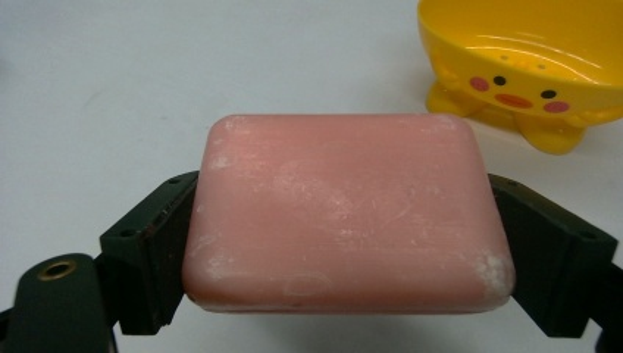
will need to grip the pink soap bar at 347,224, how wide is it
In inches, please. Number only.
2.0

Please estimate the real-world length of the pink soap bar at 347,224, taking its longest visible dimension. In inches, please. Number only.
2.8

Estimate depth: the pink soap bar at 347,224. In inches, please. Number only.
2.8

